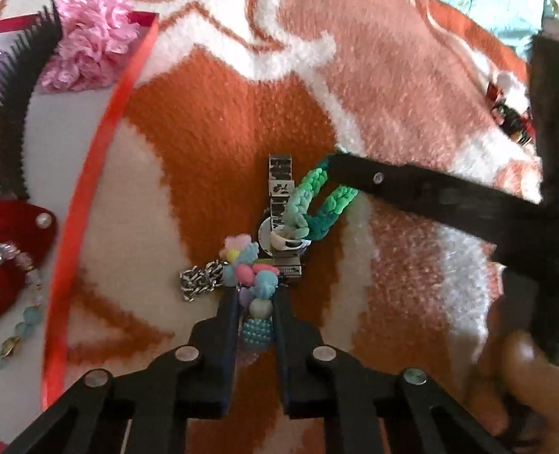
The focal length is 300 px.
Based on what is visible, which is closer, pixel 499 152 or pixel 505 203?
pixel 505 203

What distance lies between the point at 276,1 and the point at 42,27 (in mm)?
260

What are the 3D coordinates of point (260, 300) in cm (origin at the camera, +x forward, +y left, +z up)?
(11.6, 0.7, -2.9)

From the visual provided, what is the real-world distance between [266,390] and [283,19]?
0.34m

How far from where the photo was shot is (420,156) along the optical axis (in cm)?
21.7

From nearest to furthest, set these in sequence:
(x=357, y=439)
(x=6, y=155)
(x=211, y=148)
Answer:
(x=357, y=439) < (x=6, y=155) < (x=211, y=148)

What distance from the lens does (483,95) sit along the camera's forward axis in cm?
30.4

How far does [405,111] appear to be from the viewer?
240 millimetres

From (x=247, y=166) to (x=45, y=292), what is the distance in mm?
139

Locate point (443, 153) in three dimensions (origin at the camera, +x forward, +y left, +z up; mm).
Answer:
(224, -142, 61)

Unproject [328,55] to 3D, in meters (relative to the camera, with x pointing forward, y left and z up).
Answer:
(0.261, -0.053, 0.171)

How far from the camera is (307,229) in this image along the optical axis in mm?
163

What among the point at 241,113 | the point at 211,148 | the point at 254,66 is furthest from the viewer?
the point at 254,66

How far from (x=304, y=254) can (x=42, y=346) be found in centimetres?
14.5

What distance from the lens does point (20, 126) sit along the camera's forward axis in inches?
4.41

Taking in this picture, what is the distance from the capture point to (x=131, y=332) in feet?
0.39

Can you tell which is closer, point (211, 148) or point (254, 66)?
point (211, 148)

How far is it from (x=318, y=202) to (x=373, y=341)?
90mm

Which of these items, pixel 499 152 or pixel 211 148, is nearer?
pixel 211 148

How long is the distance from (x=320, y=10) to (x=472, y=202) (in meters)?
0.32

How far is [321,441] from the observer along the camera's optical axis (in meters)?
0.12

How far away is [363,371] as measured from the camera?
7.3cm

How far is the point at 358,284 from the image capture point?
16.1 centimetres
